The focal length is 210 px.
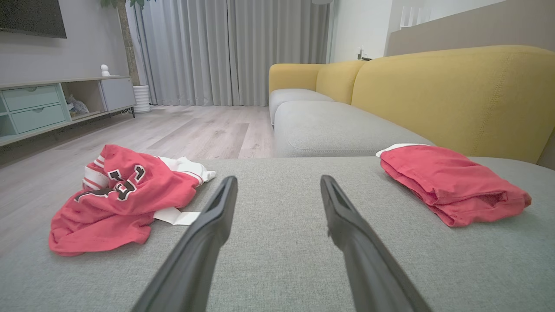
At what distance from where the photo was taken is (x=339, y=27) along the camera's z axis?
110.81 inches

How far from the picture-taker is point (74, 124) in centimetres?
231.3

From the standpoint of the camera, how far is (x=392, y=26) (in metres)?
1.663

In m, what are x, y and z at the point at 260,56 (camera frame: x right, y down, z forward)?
(-0.280, -1.779, 3.449)

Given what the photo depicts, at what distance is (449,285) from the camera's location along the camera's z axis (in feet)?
0.662

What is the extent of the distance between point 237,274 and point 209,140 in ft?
5.862

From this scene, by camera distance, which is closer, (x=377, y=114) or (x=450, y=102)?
(x=450, y=102)

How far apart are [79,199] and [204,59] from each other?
12.307 ft

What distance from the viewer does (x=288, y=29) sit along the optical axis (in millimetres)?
3318

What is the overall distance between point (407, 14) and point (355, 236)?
7.187 feet

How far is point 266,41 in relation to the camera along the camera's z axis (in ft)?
11.043

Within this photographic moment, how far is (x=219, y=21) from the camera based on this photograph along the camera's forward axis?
322.4 cm

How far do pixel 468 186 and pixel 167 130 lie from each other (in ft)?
7.755

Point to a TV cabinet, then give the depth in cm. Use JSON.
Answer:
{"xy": [47, 104], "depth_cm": 153.7}

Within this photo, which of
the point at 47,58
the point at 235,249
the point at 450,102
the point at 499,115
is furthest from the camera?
the point at 47,58

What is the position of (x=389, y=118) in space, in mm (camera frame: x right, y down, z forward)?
(611, -256, 1156)

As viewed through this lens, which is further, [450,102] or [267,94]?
[267,94]

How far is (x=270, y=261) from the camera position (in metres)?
0.224
